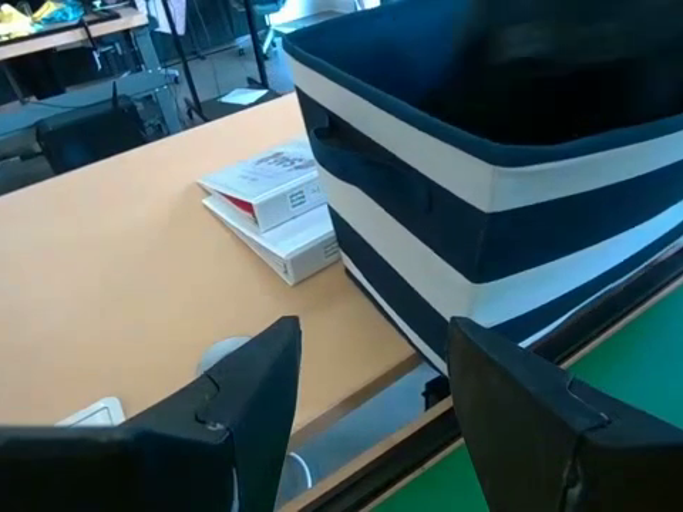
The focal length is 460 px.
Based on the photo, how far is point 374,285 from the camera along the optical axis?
18.85 inches

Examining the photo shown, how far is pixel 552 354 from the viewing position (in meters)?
0.454

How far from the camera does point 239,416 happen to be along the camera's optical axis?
6.2cm

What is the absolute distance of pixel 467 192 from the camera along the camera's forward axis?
276mm

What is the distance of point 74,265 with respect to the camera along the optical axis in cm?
67.7

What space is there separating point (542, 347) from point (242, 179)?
0.467 meters

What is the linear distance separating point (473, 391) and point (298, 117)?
960 mm

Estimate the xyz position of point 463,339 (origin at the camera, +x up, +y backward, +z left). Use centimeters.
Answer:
(-1.8, -9.8, -2.6)

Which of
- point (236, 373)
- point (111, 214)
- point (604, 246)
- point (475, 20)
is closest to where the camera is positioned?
point (236, 373)

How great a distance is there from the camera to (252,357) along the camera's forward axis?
0.081 meters

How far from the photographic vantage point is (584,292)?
38.7 centimetres

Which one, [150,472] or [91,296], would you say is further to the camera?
[91,296]

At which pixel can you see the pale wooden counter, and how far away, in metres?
(59, 297), 0.621 metres

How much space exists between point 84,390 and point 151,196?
0.404m

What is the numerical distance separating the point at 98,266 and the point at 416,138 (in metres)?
0.558

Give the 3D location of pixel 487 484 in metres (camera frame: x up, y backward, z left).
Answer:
(-0.044, -0.088, -0.028)

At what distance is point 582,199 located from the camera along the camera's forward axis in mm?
283

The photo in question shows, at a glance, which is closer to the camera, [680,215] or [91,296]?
[680,215]
